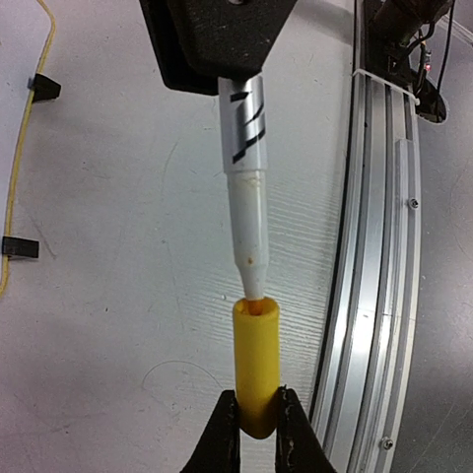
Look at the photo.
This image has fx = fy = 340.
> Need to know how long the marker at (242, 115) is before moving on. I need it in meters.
~0.052 meters.
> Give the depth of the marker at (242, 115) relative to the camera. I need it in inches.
~2.6 inches.
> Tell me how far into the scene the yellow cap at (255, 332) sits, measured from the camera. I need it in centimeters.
~7.4 centimeters.
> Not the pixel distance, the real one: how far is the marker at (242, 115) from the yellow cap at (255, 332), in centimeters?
~4.7 centimeters.
